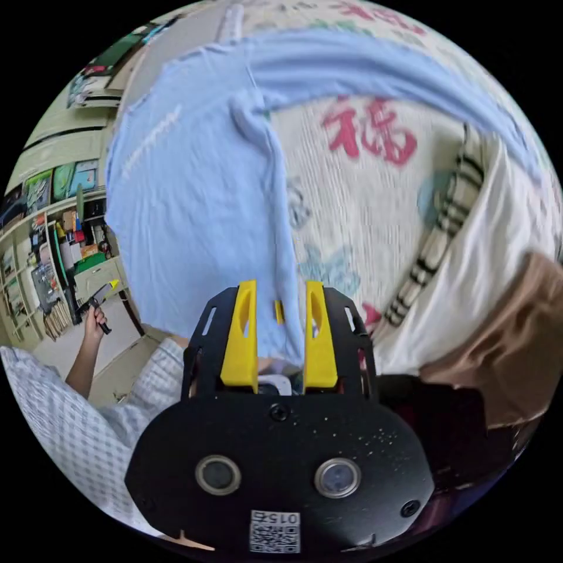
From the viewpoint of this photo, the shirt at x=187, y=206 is 251 mm away.
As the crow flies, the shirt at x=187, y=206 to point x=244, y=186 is 122 mm.
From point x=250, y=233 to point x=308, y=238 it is 91 mm.
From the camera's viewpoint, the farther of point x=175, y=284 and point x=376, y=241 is point x=175, y=284.
